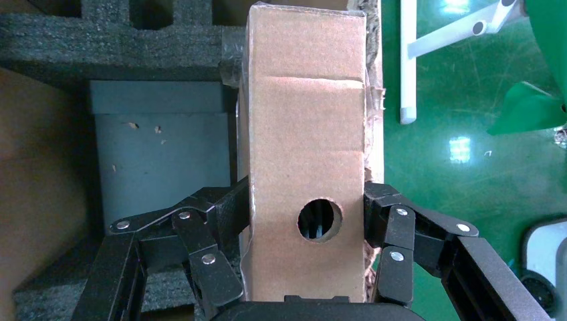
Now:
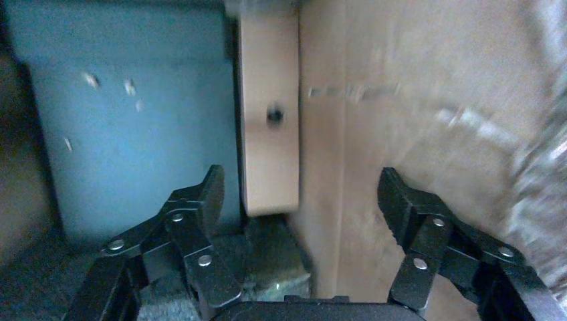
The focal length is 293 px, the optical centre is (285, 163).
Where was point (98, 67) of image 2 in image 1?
[138, 117]
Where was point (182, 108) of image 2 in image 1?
[192, 143]
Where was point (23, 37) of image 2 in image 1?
[96, 100]
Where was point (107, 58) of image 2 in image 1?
[145, 111]
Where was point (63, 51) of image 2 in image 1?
[119, 107]
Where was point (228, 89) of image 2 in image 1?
[223, 131]
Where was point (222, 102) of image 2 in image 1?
[219, 140]
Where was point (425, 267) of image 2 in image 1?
on the gripper
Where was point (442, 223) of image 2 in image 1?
on the gripper
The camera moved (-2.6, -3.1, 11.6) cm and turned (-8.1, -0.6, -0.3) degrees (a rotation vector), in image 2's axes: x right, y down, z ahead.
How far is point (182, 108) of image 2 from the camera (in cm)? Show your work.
Same point in image 1: (192, 143)
Lens distortion: small
Without the rotation = (192, 143) rotated by (8.1, 0.6, 0.3) degrees = (194, 100)
Shift in x = 194 - 182 = 12 px
Pixels from centre = 194 - 285 = -91 px
Depth = (focal length × move right - pixels from centre × move ahead) / shift = (293 × (-2.6) - (-91) × 11.6) / 12 = (-761.8 - (-1055.6)) / 12 = 293.8 / 12 = 24.5 cm
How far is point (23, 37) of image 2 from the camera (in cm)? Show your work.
Same point in image 1: (96, 100)
Lens distortion: small
Without the rotation = (96, 100) rotated by (8.1, 0.6, 0.3) degrees = (93, 55)
Shift in x = 93 - 23 = 70 px
Pixels from centre = 93 - 285 = -192 px
Depth = (focal length × move right - pixels from centre × move ahead) / shift = (293 × (-2.6) - (-192) × 11.6) / 70 = (-761.8 - (-2227.2)) / 70 = 1465.4 / 70 = 20.9 cm
